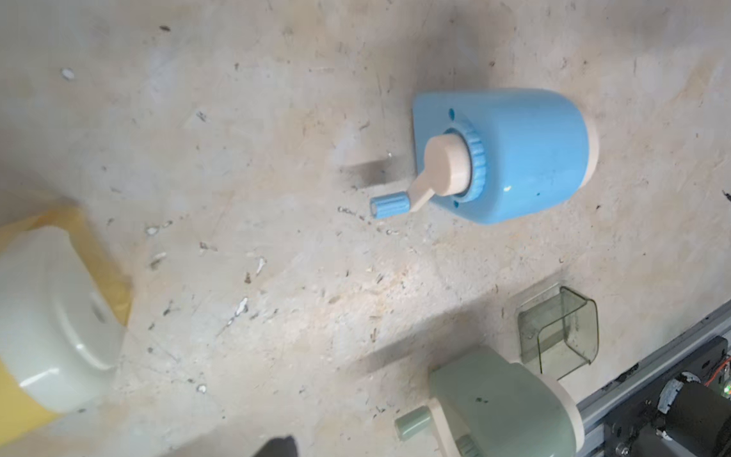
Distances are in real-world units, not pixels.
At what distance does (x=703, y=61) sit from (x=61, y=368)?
1.484 ft

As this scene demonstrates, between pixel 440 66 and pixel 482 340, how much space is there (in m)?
0.179

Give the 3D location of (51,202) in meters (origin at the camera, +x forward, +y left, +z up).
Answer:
(0.195, 0.120, 0.011)

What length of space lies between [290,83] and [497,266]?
174 mm

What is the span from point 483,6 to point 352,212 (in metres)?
0.135

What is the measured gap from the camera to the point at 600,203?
31.5 centimetres

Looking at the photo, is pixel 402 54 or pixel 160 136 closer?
pixel 160 136

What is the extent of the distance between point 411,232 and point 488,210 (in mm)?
74

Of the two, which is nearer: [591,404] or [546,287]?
[546,287]

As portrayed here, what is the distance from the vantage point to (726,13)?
1.044 ft

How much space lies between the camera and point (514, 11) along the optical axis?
24.3 centimetres

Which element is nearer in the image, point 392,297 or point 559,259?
point 392,297

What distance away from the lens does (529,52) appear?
25.5cm

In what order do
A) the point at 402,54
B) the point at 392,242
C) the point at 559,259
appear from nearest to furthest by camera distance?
the point at 402,54 → the point at 392,242 → the point at 559,259

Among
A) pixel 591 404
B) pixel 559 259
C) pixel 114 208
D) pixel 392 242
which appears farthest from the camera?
pixel 591 404

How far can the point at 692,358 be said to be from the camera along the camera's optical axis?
0.408m

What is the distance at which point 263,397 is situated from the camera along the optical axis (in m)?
0.251

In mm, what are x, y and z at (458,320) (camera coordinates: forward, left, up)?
(289, -65, -58)

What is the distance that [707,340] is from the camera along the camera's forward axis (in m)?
0.422

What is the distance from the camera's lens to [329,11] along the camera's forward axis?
8.21 inches

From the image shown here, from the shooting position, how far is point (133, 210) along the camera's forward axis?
0.205 meters

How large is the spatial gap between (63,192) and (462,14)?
20.3cm

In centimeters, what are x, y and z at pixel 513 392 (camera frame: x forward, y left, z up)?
(25.1, -9.0, -9.2)
